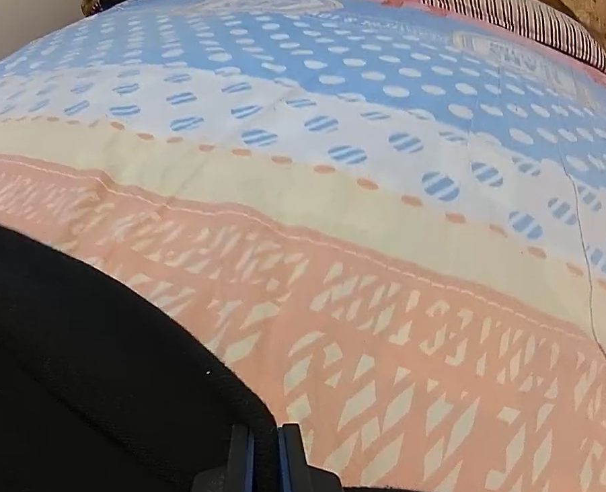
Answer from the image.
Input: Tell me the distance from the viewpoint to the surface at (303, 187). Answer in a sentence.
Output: That's 282 mm.
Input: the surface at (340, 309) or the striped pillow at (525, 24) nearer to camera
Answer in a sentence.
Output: The surface at (340, 309) is nearer.
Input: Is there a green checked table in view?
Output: No, there is no green checked table in view.
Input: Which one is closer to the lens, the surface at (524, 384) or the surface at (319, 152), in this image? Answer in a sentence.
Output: The nearer one is the surface at (524, 384).
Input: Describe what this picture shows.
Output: A patterned cloth in pink, cream, white and blue is spread out like a bed cover, with a black fabric item at the lower left by the gripper and a striped item at the top right.
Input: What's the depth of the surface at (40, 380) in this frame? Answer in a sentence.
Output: That's 154 mm.
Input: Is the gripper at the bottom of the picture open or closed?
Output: Closed or nearly closed
